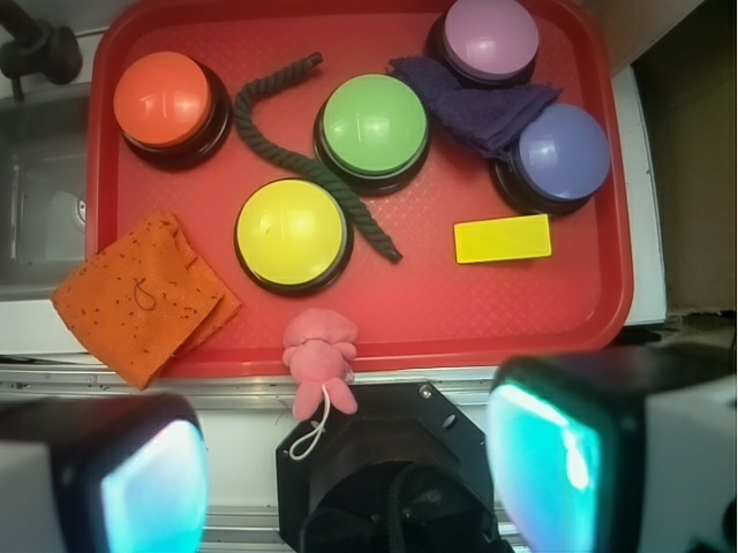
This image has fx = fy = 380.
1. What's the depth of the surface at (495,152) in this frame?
Around 25.9 centimetres
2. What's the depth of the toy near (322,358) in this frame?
Around 24.1 centimetres
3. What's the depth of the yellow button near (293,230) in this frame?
Around 25.7 centimetres
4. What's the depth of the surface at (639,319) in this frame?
Around 30.4 centimetres
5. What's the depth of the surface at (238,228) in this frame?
Around 25.9 centimetres
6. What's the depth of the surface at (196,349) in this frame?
Around 28.6 centimetres
